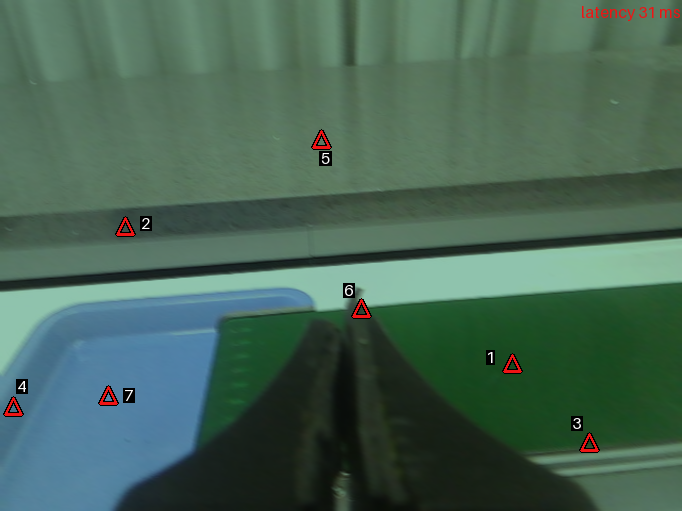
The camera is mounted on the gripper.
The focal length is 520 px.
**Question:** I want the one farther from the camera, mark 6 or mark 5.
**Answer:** Mark 5

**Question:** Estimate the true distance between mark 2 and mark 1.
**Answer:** Around 425 mm

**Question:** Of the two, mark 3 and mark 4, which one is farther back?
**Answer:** Mark 4

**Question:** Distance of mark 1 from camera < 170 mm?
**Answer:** No

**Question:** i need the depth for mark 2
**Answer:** Around 577 mm

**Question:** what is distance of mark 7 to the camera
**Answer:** Around 453 mm

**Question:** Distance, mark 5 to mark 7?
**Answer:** Around 425 mm

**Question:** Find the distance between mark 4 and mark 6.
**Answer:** Around 422 mm

